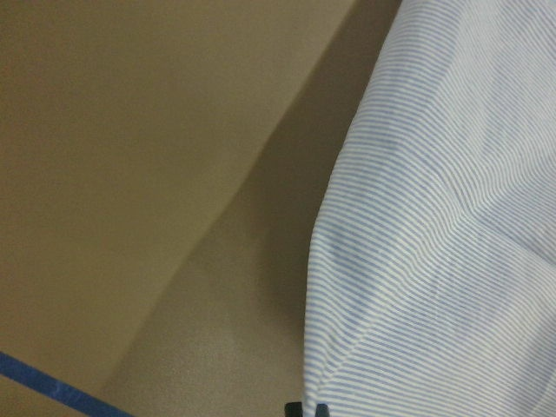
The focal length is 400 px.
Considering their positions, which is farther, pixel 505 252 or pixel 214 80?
pixel 505 252

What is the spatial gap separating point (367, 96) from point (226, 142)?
7.8 cm

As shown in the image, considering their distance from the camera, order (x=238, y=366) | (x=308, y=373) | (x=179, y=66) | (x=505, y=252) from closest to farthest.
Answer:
(x=308, y=373) < (x=179, y=66) < (x=238, y=366) < (x=505, y=252)

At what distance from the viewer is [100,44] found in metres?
0.183

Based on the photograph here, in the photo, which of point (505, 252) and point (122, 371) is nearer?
point (122, 371)

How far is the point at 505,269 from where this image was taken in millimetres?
232

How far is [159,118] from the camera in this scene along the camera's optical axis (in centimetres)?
18.9

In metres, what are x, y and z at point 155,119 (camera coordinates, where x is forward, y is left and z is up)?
(0.188, 0.057, 0.043)

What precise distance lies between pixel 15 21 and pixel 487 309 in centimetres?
27.6

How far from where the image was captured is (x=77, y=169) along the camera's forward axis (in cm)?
18.2

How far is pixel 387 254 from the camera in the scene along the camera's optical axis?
0.618 feet

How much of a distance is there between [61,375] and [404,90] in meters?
0.220

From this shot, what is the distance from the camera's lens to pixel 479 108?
0.743 ft

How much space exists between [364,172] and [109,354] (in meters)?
0.151

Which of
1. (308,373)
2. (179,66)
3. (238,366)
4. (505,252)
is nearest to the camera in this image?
(308,373)

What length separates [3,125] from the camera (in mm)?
172

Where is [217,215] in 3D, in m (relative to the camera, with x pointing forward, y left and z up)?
(0.200, 0.030, -0.002)

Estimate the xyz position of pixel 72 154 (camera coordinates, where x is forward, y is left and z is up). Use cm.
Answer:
(18.1, 9.2, 2.5)

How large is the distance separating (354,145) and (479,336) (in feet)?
0.427

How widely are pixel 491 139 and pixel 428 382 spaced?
0.138m

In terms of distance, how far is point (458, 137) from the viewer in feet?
0.706

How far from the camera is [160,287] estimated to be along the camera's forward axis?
0.644 feet

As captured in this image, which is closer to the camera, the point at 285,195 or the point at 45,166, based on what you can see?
the point at 45,166
